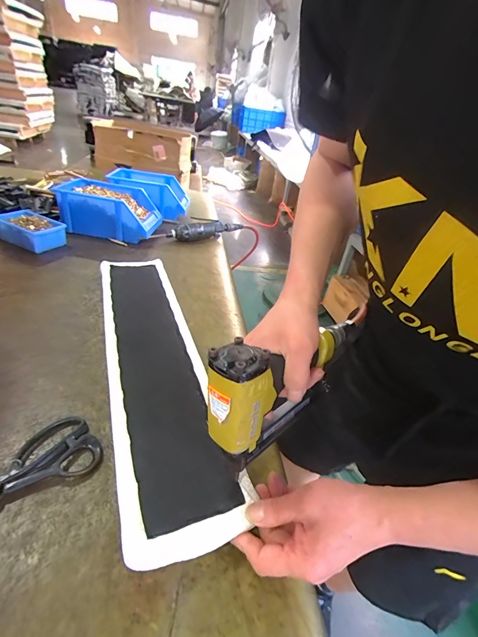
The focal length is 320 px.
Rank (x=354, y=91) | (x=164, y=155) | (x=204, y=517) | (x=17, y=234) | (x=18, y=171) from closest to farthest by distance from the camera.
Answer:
(x=354, y=91) < (x=204, y=517) < (x=17, y=234) < (x=18, y=171) < (x=164, y=155)

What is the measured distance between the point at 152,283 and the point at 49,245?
296mm

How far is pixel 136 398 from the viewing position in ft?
1.303

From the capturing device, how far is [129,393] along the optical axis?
40.2 cm

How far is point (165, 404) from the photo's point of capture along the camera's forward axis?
39.1 centimetres

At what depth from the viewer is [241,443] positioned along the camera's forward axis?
0.908ft

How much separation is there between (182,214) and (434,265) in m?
0.953

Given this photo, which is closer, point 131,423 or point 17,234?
point 131,423

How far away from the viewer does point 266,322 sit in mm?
330

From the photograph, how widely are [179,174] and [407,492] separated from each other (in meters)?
2.436

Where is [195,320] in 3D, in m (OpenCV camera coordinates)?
(-0.084, 0.004, 0.603)

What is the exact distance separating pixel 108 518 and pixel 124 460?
53 millimetres

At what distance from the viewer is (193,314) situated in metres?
0.623

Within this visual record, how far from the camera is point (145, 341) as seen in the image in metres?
0.487

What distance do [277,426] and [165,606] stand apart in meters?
0.184

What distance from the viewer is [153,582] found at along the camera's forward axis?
28.1 cm

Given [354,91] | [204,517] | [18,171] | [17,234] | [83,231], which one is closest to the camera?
[354,91]

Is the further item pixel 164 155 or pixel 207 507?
pixel 164 155

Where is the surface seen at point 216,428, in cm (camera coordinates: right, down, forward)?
(-2.0, 9.8, 28.2)

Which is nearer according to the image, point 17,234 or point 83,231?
point 17,234

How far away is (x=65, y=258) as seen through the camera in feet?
2.315

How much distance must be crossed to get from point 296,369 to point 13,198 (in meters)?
0.954

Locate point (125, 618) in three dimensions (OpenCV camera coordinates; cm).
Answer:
(-9.3, 24.5, 25.8)
